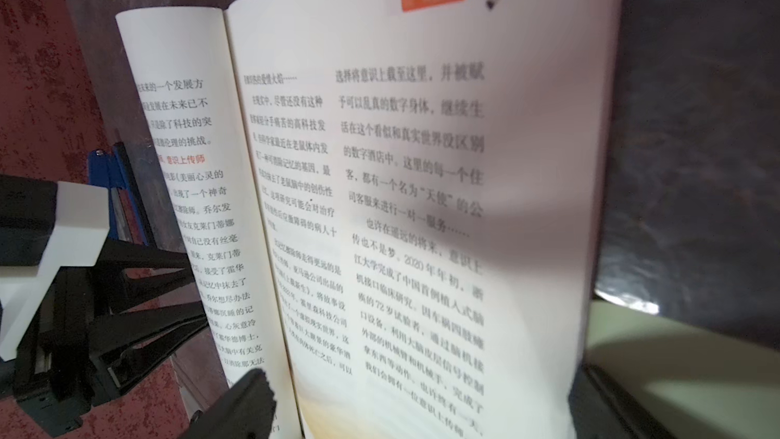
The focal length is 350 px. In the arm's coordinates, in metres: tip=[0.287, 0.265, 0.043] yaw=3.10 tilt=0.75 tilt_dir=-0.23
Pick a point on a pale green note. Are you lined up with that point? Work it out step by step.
Pale green note: pixel (735, 395)
Where the gripper would land, going straight down: (479, 333)
Gap right in the image ≈ 0.060 m
Gap up in the image ≈ 0.015 m, after correcting for the viewing angle (in raw pixels, the point is below the landing spot)
Image right, in the arm's axes = (cos(yaw), sin(yaw)) = (cos(3.10), sin(3.10)) = (-0.999, 0.042)
Image up, in the arm's axes = (-sin(yaw), cos(yaw)) = (-0.042, -0.999)
Move = gap right · image right + gap up · image up = 0.060 · (-0.999, 0.042) + 0.015 · (-0.042, -0.999) = (-0.061, -0.012) m
Goal = tip + move = (0.287, 0.265) + (-0.061, -0.012) = (0.226, 0.253) m
Length of the move = √((-0.061)² + (-0.012)²) = 0.062 m
Lined up (within 0.02 m)? 0.062 ≥ 0.02, so no
